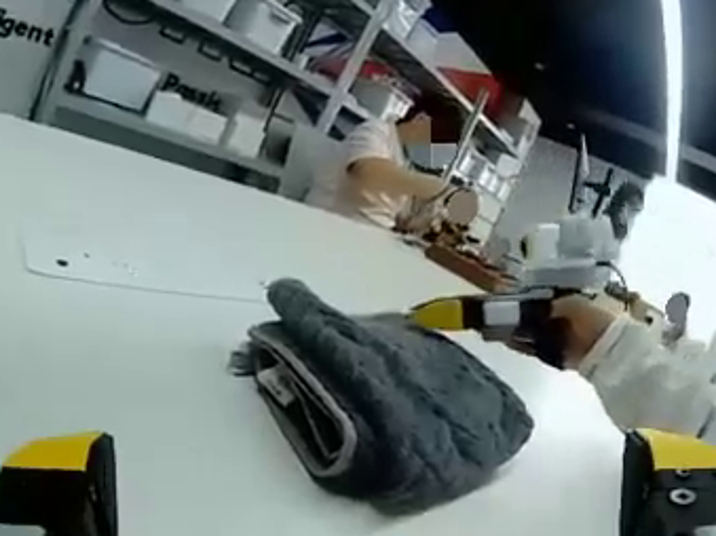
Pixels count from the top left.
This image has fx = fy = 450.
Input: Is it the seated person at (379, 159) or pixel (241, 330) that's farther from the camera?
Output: The seated person at (379, 159)
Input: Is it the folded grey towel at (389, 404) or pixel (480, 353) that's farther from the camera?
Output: Pixel (480, 353)
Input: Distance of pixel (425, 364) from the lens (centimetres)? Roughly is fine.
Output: 33 cm
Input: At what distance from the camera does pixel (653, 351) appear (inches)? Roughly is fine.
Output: 13 in
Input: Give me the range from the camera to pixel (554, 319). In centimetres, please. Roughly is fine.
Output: 40 cm
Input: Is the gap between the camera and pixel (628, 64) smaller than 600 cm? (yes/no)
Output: Yes
